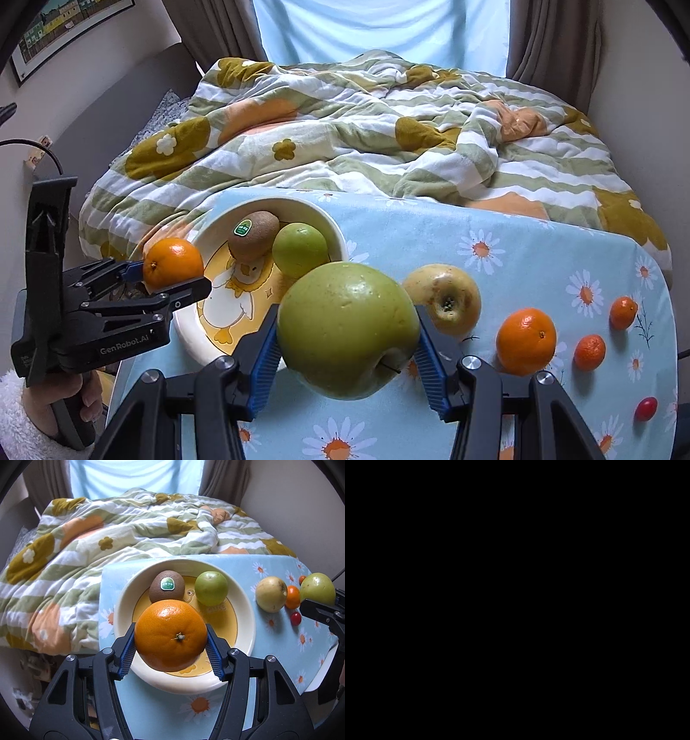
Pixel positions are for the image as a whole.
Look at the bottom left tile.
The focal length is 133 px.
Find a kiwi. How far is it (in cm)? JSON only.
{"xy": [167, 587], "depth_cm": 17.4}
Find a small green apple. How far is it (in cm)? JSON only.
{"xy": [211, 588], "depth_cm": 17.4}
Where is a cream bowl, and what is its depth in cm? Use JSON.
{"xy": [246, 610], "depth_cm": 18.1}
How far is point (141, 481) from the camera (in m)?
0.935
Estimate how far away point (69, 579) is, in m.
0.423
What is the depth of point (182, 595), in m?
0.186
